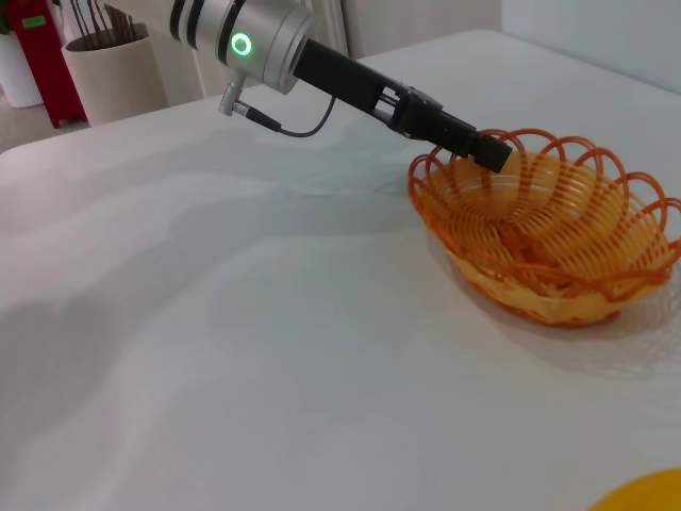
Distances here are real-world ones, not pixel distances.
[request] If I drew a straight line from point (102,220) to point (470,197), how long would it be? Roughly is fine.
[reply] 30cm
[request] Point (470,197) — depth? Roughly is fine.
[reply] 44cm
[request] Point (311,368) vs point (102,220): is the first one farther from the camera? Return a boolean.
[reply] False
[request] Tell me how far into the scene point (562,261) sits, measured from the camera. Roughly is fine.
[reply] 38cm
